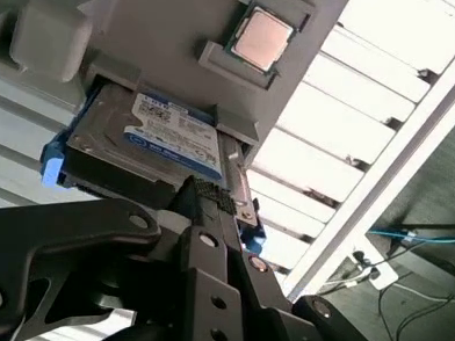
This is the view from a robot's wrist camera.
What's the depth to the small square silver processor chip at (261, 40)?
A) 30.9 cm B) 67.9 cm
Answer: A) 30.9 cm
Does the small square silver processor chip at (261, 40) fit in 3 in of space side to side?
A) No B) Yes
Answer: B) Yes
